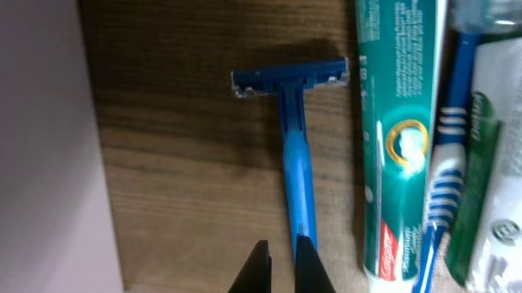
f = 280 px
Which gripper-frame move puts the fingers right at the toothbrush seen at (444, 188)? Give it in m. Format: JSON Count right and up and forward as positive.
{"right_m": 0.065, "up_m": 0.016, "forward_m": 0.017}
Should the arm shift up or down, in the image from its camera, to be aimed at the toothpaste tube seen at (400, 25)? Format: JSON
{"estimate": "up"}
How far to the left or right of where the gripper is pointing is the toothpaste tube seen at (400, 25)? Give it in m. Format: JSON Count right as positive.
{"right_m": 0.042}
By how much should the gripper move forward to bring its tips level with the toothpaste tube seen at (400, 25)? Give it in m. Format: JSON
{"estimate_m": 0.027}
